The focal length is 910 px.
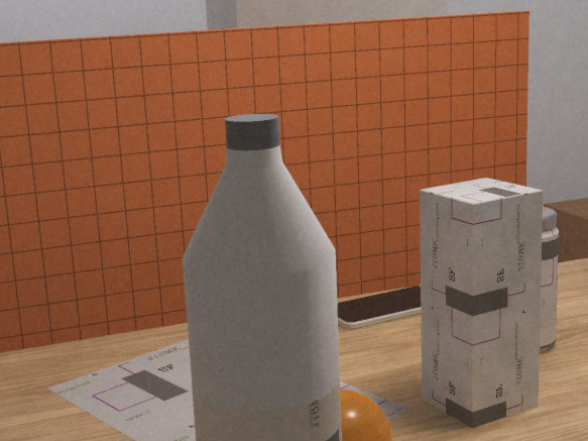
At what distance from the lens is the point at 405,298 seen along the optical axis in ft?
3.651

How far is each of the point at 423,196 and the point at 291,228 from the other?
333mm

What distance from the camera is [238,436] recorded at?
0.510 metres

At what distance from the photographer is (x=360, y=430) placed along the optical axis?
677 mm

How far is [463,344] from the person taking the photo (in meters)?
0.792

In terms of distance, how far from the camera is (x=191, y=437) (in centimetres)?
80.5

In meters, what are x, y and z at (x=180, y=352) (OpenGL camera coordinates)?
(-0.124, -0.144, -0.996)

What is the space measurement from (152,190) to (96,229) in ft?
0.305

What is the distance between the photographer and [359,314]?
106.5 cm

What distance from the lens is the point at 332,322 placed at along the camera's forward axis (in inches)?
20.42

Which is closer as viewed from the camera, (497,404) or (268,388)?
(268,388)

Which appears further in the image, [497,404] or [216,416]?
[497,404]

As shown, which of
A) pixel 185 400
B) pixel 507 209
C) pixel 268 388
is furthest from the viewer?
pixel 185 400

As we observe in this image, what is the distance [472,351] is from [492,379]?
0.039m

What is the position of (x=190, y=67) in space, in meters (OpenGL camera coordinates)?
(-0.140, 0.207, -1.230)

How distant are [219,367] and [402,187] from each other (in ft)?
2.984

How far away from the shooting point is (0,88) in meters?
1.153
